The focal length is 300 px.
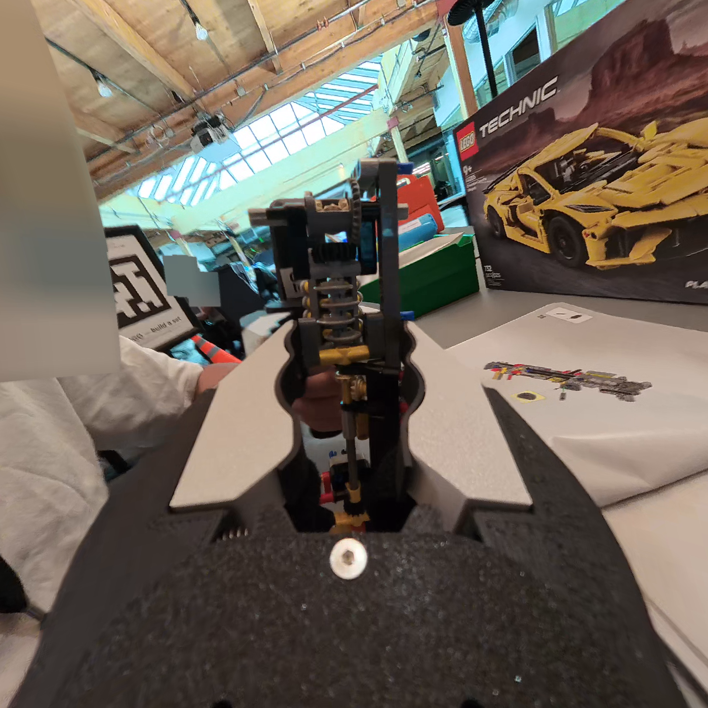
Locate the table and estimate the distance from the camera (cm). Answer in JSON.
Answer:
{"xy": [440, 329], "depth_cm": 48.4}

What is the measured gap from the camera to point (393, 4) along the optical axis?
13.034 ft

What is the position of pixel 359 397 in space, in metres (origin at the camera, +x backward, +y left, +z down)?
(-0.147, -0.003, 0.022)

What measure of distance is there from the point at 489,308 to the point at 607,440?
326 mm

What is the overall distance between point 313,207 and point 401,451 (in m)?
0.10

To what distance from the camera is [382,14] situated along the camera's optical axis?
13.068 feet

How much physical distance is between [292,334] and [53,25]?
4585mm

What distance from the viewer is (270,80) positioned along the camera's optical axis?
4.17 metres

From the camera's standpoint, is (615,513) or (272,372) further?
(615,513)

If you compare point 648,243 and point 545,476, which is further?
point 648,243

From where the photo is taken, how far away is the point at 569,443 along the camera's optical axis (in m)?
0.19

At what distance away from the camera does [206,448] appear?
0.240 ft

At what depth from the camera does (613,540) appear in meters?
0.06

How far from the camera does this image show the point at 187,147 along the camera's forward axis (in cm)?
434.5

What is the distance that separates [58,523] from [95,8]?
4162mm

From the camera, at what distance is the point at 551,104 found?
318mm

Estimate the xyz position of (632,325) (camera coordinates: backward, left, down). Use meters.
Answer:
(-0.293, -0.274, -0.028)

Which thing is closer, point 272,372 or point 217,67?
point 272,372

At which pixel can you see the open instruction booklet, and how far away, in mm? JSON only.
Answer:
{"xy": [574, 367], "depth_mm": 272}
